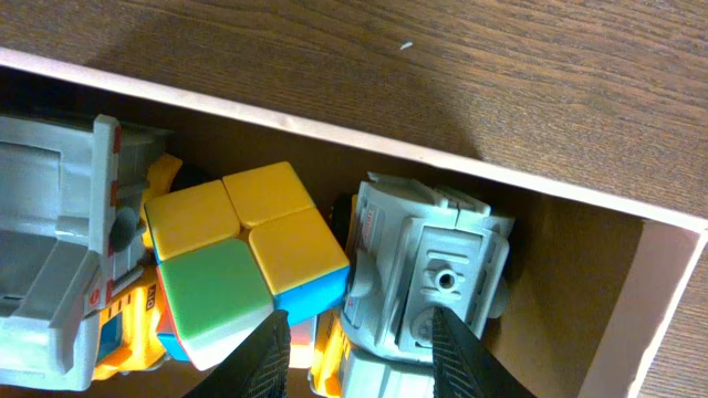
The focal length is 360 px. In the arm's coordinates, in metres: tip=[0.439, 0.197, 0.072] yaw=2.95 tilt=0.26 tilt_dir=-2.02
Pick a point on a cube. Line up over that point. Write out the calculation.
Cube: pixel (193, 219)
Spot straight below the gripper: (345, 287)
Gap right in the image ≈ -0.053 m
Gap up in the image ≈ 0.021 m
Image right, in the arm's axes = (cos(yaw), sin(yaw)) = (cos(2.95), sin(2.95)) = (-0.982, 0.190)
Image up, in the arm's axes = (-sin(yaw), cos(yaw)) = (-0.190, -0.982)
Move = gap right × image right + gap up × image up = -0.053 × (-0.982, 0.190) + 0.021 × (-0.190, -0.982) = (0.048, -0.031) m
Goal = tip + move = (0.439, 0.197) + (0.048, -0.031) = (0.487, 0.166) m
Length of the move = √(0.048² + (-0.031)²) = 0.057 m
Lined up already (within 0.02 m)? 0.057 ≥ 0.02, so no
